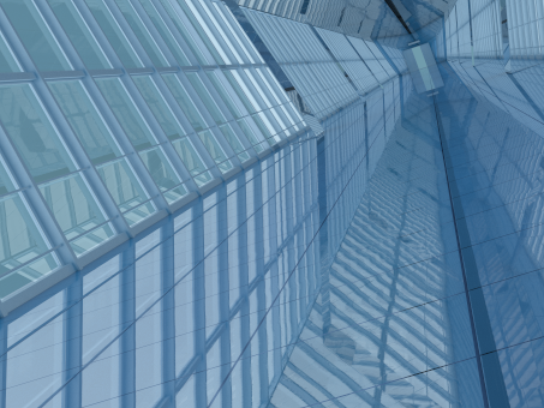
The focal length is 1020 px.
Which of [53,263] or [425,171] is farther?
[53,263]

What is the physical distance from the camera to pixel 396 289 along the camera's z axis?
205 inches

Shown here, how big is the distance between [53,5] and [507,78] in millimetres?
16214

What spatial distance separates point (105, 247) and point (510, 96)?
6942 mm

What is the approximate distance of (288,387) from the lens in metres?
4.20

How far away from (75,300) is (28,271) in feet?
76.6

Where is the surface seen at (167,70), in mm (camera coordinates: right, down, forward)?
(-2001, -2401, 20339)

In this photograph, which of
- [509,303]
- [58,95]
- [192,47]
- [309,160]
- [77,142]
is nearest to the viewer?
[509,303]

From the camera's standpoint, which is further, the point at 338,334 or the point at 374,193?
the point at 374,193

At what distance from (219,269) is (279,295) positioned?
1.91m

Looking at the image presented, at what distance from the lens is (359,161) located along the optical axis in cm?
1351

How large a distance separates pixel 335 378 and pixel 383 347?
0.28m

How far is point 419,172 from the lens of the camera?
9.91m

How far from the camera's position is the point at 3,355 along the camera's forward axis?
24.0 feet

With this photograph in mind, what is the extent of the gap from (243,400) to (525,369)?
45.5 inches

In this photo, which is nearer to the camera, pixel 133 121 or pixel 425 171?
pixel 425 171

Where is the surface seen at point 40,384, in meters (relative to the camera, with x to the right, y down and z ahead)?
(-1.19, 0.86, 5.89)

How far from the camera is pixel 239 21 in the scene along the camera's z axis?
25859 millimetres

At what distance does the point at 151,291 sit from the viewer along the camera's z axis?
802 centimetres

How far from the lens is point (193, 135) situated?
19.4 meters

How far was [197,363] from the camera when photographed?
5.12 metres

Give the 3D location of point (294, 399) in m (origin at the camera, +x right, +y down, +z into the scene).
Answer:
(0.07, 0.61, 4.02)

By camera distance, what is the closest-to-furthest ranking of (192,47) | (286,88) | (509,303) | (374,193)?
(509,303), (374,193), (286,88), (192,47)
